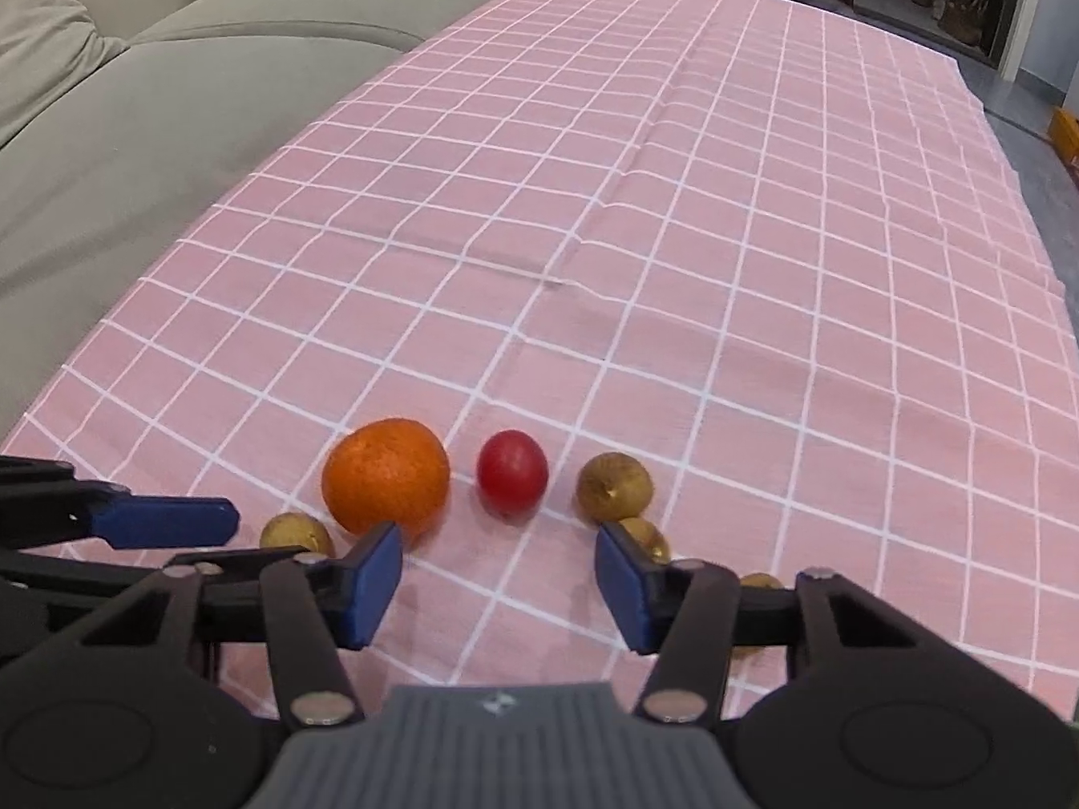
**Question:** Which way does the pink checked cloth at column 720, row 234 travel if it's shoved inward, toward the photo's middle, right or left?
**Answer:** left

**Question:** To push the pink checked cloth at column 720, row 234 off the nearer of the photo's left and right edges, which side of it do I poke, right or left?
**Answer:** left

